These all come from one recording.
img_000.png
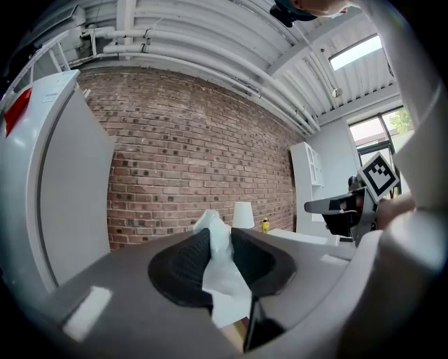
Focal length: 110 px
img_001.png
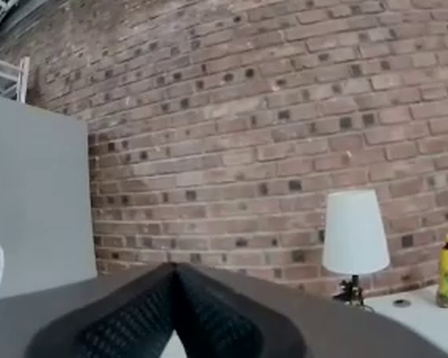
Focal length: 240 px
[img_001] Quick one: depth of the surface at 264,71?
81.3 centimeters
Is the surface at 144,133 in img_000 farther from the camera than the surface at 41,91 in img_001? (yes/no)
No
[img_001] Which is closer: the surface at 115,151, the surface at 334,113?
The surface at 334,113
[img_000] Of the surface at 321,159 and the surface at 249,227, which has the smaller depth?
The surface at 249,227
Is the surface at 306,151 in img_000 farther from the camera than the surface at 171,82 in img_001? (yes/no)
Yes
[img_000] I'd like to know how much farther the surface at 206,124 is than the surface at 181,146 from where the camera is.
14.2 centimeters
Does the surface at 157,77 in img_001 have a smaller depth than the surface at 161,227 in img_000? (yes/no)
No
